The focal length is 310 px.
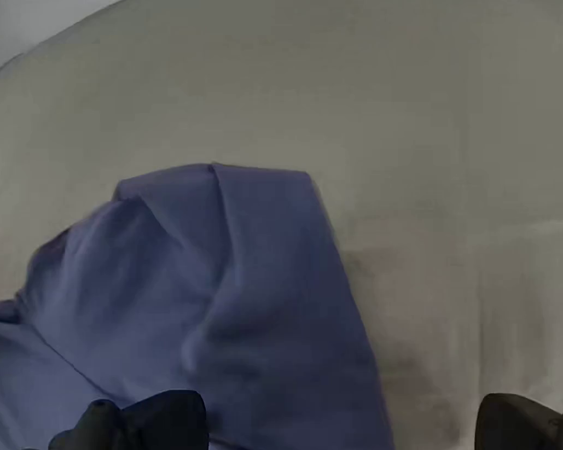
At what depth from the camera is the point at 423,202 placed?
135mm

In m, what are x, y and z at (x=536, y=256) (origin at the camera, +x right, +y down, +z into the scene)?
(0.114, 0.012, 0.107)

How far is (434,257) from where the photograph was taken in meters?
0.120

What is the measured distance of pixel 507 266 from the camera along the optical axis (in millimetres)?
109

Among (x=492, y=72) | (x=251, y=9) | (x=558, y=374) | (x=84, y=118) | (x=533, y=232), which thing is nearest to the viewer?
(x=558, y=374)

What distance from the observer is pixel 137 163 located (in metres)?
0.198

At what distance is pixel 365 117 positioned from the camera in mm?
173

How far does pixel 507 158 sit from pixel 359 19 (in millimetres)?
208

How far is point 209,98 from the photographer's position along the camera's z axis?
0.716 feet

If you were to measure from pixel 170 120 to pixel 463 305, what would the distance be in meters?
0.219

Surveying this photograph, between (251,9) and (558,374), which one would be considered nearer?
(558,374)

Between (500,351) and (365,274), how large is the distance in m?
0.065

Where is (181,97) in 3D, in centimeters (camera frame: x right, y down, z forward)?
(-8.2, -10.1, 23.1)

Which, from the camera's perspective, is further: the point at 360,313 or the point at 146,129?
the point at 146,129

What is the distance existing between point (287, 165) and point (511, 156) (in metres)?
0.125

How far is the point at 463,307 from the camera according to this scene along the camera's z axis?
106 millimetres

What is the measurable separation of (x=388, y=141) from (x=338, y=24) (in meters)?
0.172

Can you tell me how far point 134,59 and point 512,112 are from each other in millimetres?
377

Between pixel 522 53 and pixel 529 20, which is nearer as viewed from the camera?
pixel 522 53

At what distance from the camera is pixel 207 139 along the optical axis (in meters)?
0.192

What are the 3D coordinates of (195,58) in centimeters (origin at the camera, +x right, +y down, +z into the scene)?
(-8.7, -15.7, 26.7)

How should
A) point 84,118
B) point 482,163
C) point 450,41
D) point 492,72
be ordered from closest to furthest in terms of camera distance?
point 482,163
point 492,72
point 450,41
point 84,118

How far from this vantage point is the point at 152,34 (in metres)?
0.355
